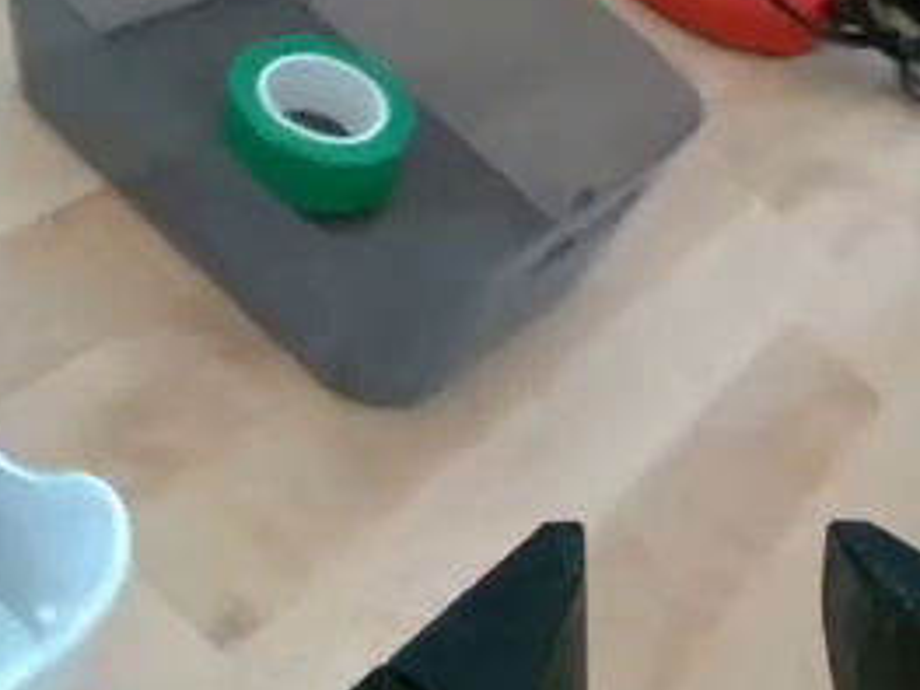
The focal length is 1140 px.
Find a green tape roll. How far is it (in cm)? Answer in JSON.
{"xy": [320, 120], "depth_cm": 38.5}
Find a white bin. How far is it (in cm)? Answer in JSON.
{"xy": [1, 537], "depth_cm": 25.0}
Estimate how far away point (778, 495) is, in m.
0.392
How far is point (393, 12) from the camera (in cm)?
42.9
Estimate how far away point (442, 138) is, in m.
0.433
